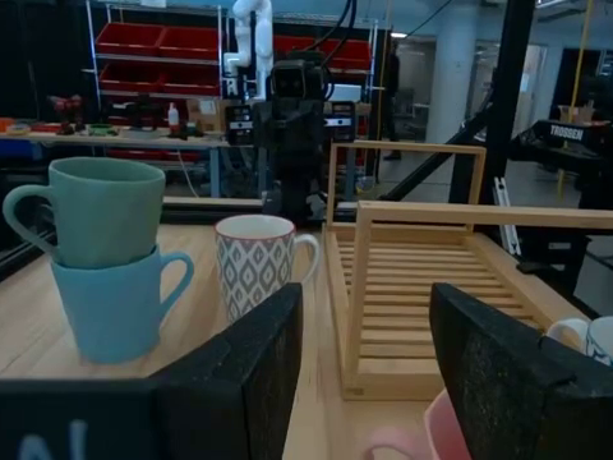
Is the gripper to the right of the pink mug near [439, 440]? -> No.
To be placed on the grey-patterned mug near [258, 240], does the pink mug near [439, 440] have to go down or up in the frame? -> Up.
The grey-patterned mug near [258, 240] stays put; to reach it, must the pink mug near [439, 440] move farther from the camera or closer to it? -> Farther.
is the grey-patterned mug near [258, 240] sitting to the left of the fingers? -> Yes.
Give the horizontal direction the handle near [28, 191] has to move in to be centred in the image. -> Right.
